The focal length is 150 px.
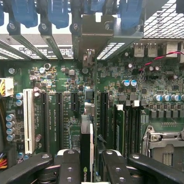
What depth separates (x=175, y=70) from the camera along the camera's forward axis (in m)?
0.22

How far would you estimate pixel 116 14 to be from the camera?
95 mm

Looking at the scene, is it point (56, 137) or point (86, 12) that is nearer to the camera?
point (86, 12)

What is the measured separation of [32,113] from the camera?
0.20 m

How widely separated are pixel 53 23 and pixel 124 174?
0.308ft

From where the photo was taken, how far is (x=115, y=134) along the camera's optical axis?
0.21 meters

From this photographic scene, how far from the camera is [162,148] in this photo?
223mm

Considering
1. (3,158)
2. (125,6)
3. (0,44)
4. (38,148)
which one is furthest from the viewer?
(38,148)

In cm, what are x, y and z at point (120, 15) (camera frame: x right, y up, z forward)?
(1.7, 4.6, 9.2)

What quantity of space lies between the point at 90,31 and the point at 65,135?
156 millimetres

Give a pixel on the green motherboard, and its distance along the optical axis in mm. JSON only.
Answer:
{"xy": [61, 115], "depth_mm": 206}

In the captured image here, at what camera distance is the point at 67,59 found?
20.1cm

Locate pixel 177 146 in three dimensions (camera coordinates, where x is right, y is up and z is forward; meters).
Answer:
(0.122, -0.079, 0.224)

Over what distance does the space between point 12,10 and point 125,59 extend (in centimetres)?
15.7

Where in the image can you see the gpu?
(87, 141)

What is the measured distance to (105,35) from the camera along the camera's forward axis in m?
0.10

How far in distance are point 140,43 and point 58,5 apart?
5.52 inches

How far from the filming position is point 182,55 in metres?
0.19

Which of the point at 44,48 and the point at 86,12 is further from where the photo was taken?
the point at 44,48

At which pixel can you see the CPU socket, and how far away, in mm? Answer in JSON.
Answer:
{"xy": [167, 145], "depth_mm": 224}
